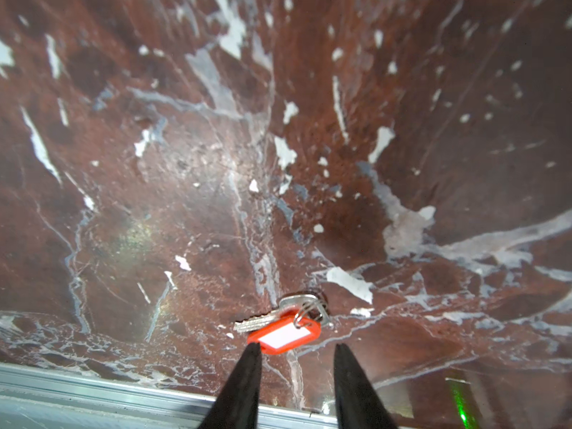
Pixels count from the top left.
[request] depth from camera for point 172,156
Reply in plain English.
[reply] The distance from the camera to point 172,156 comes out to 8.0 centimeters.
[request] I need to know: is point 283,344 nearer the camera than point 181,348 is? Answer yes or no.
[reply] Yes.
[request] point 89,289 further than 20 centimeters from cam
Answer yes or no.
[reply] No.
[request] What's the range from the camera to point 142,342? Reply in plain English.
[reply] The camera sees point 142,342 at a depth of 15.7 centimeters.
[request] Estimate the distance that separates point 283,344 and point 464,96. Reply in plain English.
[reply] A string stretched from point 283,344 to point 464,96 would measure 12.7 centimeters.
[request] Point 464,96 is it farther from camera than point 371,233? Answer yes or no.
[reply] No.
[request] I want to know how far point 371,233 is from point 172,156. Reply in plain English.
[reply] The distance of point 371,233 from point 172,156 is about 7.2 centimeters.
